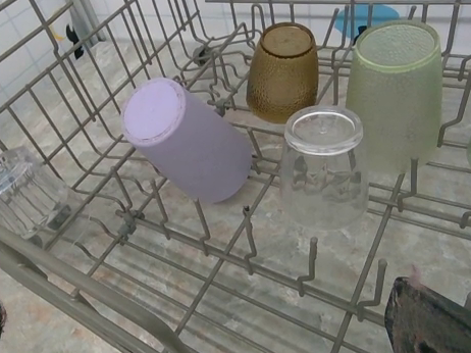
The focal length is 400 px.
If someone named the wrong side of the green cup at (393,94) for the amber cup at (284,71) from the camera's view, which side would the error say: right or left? right
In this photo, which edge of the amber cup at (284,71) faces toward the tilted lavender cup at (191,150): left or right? left
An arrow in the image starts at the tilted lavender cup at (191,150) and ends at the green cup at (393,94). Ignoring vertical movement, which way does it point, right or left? right
